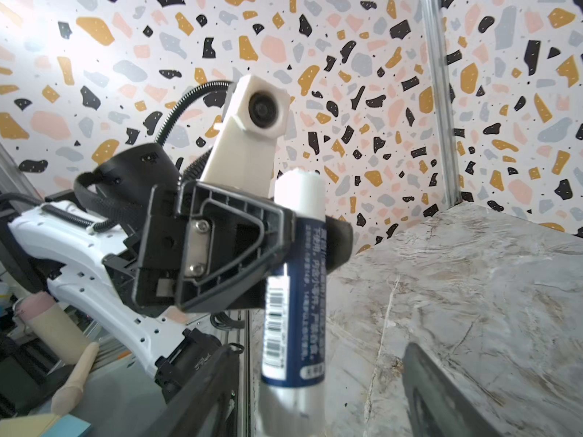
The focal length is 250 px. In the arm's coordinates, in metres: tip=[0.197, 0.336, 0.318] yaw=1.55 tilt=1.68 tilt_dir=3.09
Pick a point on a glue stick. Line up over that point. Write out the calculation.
Glue stick: pixel (293, 302)
Going straight down, the gripper lands at: (316, 356)
Error right in the image ≈ -0.002 m
Error up in the image ≈ 0.005 m
Image right, in the arm's axes = (cos(yaw), sin(yaw)) = (cos(1.55), sin(1.55)) = (0.021, 1.000)
Image up, in the arm's axes = (-sin(yaw), cos(yaw)) = (-1.000, 0.021)
Move = error right × image right + error up × image up = -0.002 × (0.021, 1.000) + 0.005 × (-1.000, 0.021) = (-0.005, -0.002) m
Target = tip + move = (0.197, 0.336) + (-0.005, -0.002) = (0.192, 0.334) m
Distance to move = √((-0.005)² + (-0.002)²) = 0.005 m
Already lined up (within 0.02 m)? 0.005 < 0.02, so yes
